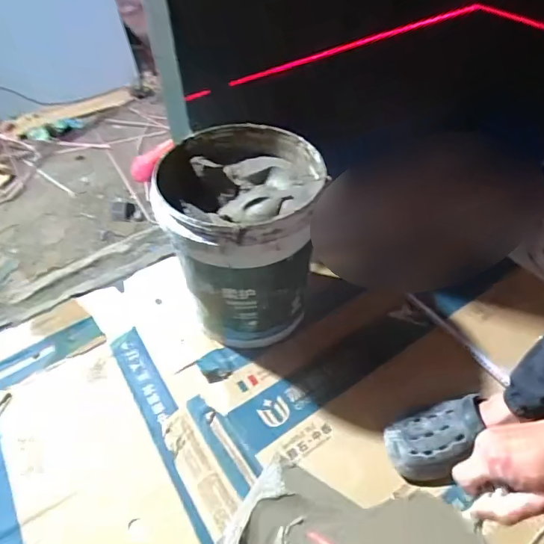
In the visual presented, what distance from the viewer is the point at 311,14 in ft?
3.128

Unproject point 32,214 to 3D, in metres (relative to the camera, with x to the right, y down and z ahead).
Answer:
(-0.705, -0.171, 1.306)

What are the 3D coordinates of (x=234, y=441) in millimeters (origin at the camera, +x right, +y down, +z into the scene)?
(-69, 309, 810)

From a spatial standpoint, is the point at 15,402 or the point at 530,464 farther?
the point at 15,402

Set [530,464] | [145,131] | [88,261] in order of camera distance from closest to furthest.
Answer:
[530,464] → [88,261] → [145,131]

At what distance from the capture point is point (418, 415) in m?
0.805

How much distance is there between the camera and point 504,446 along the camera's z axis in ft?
1.443

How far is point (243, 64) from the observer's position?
3.595ft

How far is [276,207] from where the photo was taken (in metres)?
0.789

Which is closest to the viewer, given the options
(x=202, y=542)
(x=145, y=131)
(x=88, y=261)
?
(x=202, y=542)

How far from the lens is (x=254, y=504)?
42.7 centimetres

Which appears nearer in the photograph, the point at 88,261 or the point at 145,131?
the point at 88,261

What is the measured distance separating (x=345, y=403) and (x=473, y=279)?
0.455 m

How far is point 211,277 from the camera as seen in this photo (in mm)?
803

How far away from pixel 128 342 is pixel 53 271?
13.53 inches

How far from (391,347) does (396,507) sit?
0.579 meters

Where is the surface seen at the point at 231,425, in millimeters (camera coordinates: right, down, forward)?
(-76, 287, 830)

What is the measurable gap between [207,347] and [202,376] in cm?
6.5

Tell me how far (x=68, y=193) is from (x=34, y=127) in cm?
44.2

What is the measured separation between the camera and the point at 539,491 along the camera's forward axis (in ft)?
1.367

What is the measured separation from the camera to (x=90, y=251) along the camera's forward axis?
3.892ft

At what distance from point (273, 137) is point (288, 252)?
0.901 feet

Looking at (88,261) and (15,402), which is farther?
(88,261)
